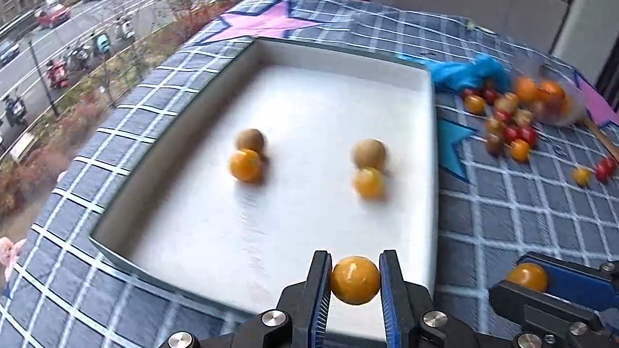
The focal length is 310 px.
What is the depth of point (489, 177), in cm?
26.2
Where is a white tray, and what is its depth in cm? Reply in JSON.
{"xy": [181, 223], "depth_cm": 19.0}
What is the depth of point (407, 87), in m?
0.337
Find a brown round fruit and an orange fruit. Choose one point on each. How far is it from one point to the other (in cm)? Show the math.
Brown round fruit: pixel (367, 153), depth ≈ 22.9 cm
Orange fruit: pixel (353, 277), depth ≈ 10.7 cm
Difference across the image ≈ 5.6 cm
Depth difference = 22.9 - 10.7 = 12.2 cm
Straight-line distance = sqrt(difference across the image^2 + depth difference^2) = sqrt(5.6^2 + 12.2^2) = 13.4 cm
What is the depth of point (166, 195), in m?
0.202
